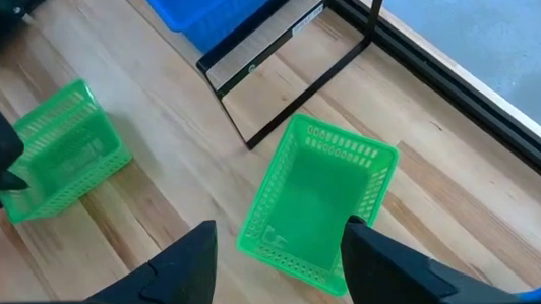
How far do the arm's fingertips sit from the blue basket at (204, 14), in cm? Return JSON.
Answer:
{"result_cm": 16.6}
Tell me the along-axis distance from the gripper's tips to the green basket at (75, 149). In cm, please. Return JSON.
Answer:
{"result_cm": 32.9}
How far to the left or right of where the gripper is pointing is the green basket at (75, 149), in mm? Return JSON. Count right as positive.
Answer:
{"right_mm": -246}
